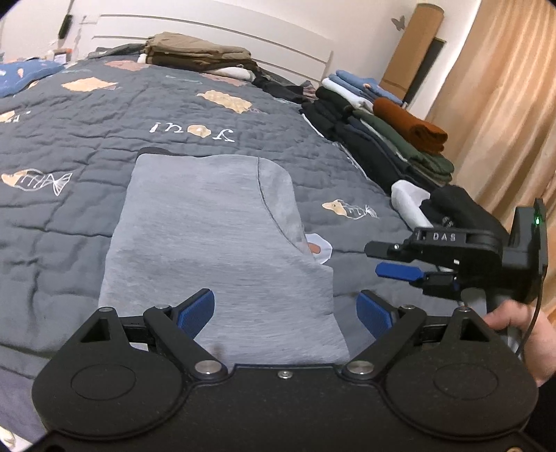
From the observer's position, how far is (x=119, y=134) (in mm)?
419

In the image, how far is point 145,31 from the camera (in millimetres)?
1158

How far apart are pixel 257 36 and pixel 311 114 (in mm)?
996

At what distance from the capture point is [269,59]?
157.7cm

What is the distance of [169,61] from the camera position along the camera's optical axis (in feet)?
3.636

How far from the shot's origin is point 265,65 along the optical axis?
1595 millimetres

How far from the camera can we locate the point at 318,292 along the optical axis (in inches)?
10.39

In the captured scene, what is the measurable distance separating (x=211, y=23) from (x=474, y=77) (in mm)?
1793

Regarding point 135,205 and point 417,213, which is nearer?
point 135,205

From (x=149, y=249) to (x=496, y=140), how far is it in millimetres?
1683

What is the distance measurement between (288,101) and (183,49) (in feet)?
2.219

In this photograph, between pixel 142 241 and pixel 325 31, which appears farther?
pixel 325 31

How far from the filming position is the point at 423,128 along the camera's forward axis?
0.618 metres

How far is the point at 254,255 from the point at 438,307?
0.319m

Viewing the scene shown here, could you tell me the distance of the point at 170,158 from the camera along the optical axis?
0.341 m

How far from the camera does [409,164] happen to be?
1.999 ft

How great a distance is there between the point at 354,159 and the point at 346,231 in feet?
1.463

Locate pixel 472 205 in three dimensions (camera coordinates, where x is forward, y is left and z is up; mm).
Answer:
(492, -440, 56)

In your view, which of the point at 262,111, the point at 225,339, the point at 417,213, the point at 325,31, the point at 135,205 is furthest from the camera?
the point at 325,31

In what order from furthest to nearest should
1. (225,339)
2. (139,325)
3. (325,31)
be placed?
(325,31) > (225,339) > (139,325)

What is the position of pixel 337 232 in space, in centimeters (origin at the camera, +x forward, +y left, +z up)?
(41.7, -8.5, -0.4)

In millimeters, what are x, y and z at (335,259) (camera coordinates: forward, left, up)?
(361, -72, -42)

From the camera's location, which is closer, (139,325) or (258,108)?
(139,325)
